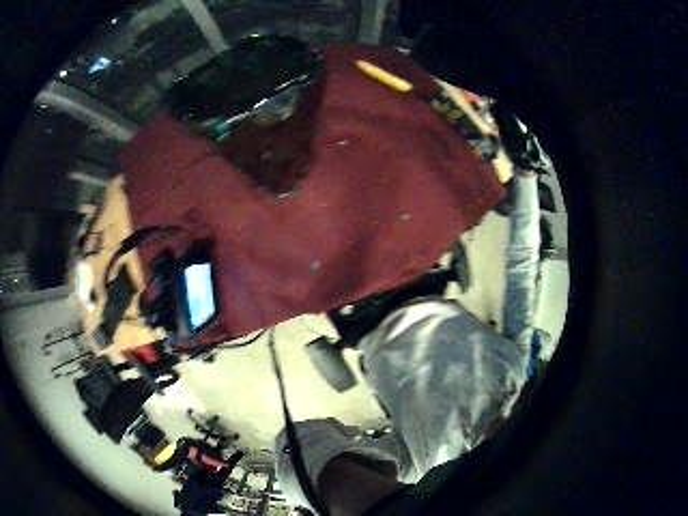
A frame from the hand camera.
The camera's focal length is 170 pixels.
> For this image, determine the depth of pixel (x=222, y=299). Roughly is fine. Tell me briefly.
The z-distance from the camera to pixel (x=222, y=299) is 14 in.
